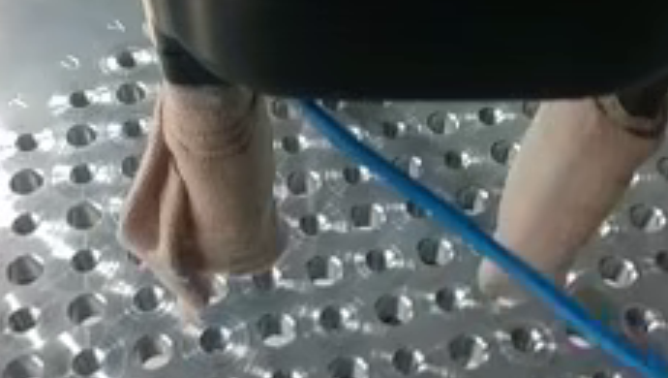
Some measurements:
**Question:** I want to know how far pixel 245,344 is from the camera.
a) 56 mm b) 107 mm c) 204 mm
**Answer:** c

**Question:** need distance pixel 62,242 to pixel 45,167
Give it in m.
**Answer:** 0.026 m

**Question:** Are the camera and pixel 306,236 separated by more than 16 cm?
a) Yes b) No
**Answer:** a

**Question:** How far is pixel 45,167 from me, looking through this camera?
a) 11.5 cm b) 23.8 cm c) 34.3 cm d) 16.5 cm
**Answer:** b

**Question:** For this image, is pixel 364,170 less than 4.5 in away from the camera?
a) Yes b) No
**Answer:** b

